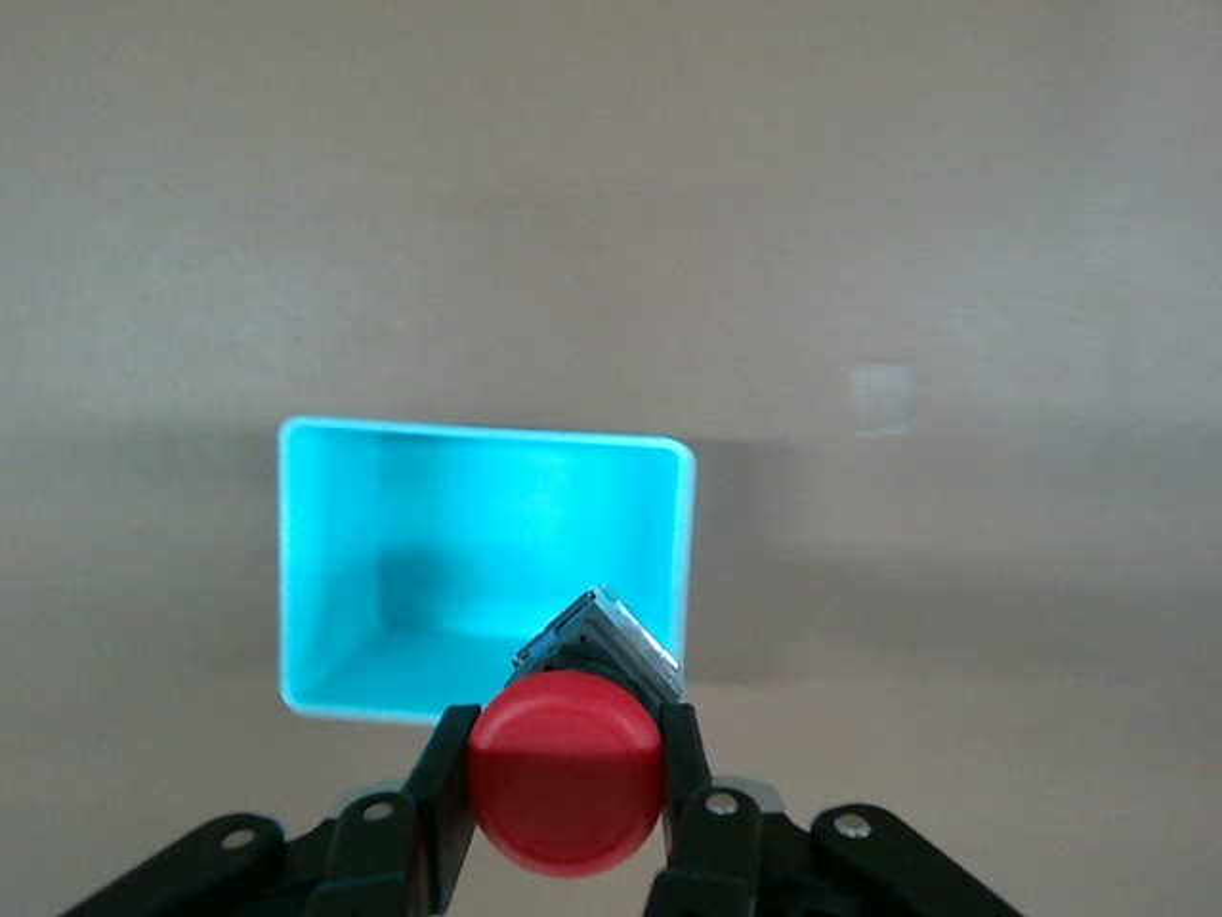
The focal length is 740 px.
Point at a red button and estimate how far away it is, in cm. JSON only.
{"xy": [566, 749], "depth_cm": 13.5}
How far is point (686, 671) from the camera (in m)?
0.334
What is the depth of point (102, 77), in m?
0.314
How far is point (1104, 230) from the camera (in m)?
0.302
